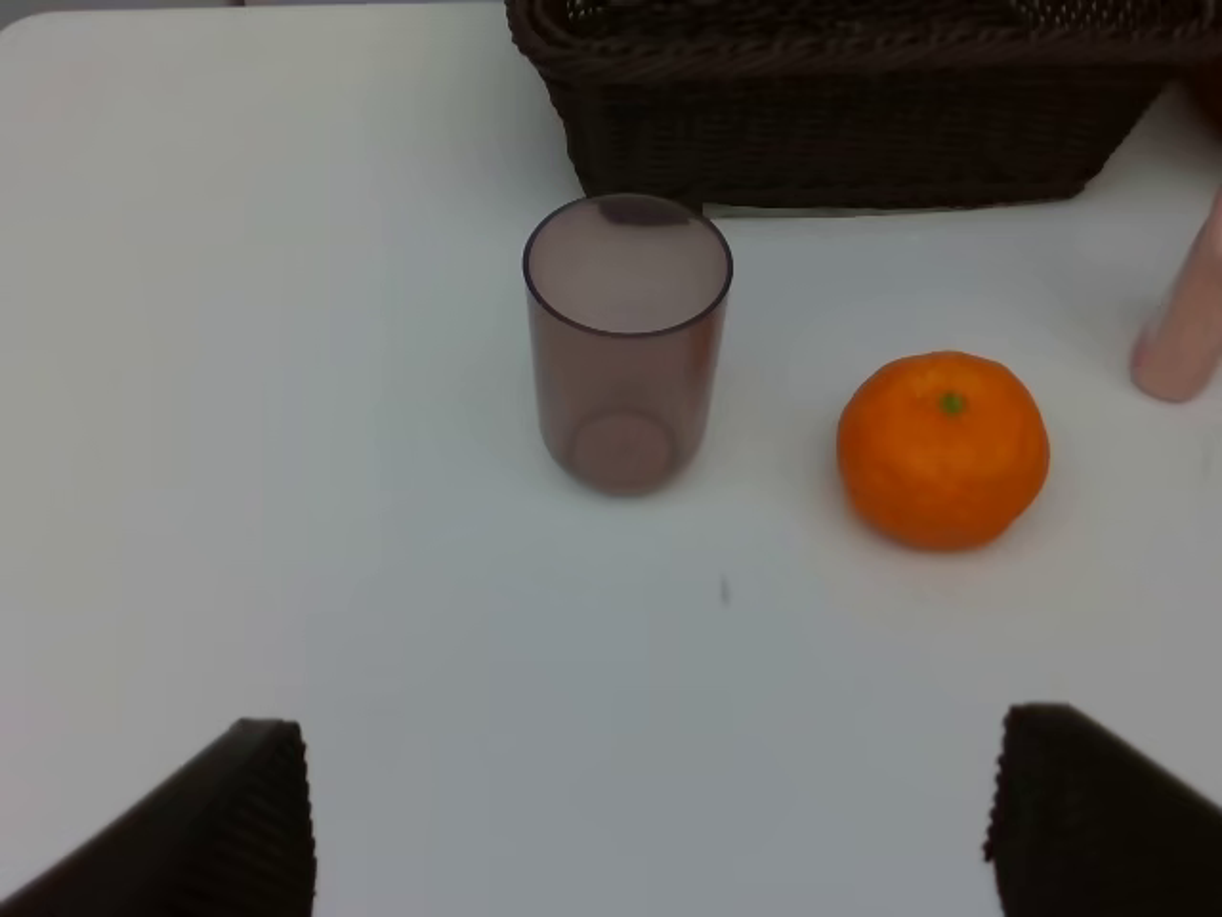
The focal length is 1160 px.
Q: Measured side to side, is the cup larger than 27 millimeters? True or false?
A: true
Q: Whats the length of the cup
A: 111 millimeters
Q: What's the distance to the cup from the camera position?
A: 368 millimeters
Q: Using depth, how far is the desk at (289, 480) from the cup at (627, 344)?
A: 155 millimeters
